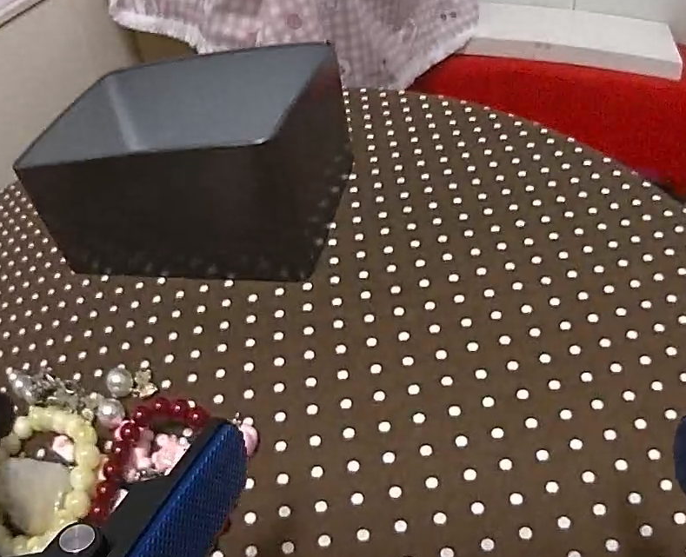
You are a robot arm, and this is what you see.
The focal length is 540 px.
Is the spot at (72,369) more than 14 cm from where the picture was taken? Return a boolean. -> true
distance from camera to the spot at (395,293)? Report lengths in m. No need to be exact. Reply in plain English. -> The spot at (395,293) appears at a camera distance of 0.22 m.
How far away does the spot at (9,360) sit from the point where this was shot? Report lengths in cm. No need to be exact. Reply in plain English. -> Looking through the camera, the spot at (9,360) is about 23 cm away.
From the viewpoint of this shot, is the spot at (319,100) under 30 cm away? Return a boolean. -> true
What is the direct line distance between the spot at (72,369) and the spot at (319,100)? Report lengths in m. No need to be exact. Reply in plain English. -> The spot at (72,369) and the spot at (319,100) sit about 0.16 m from each other.
